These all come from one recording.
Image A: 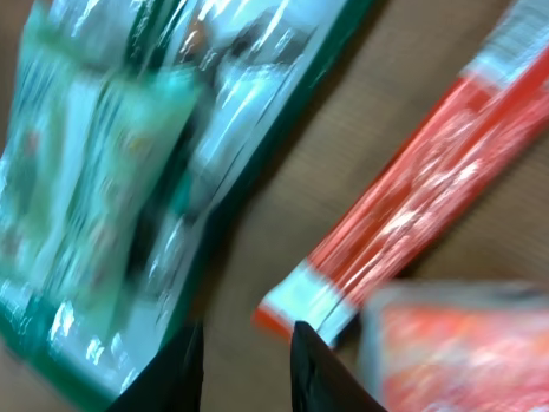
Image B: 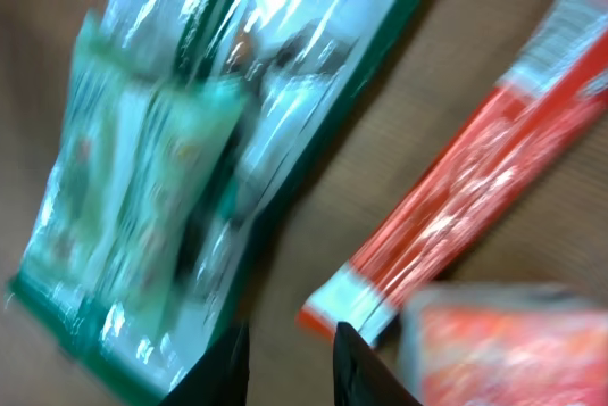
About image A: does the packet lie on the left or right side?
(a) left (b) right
(b)

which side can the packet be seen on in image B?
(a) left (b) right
(b)

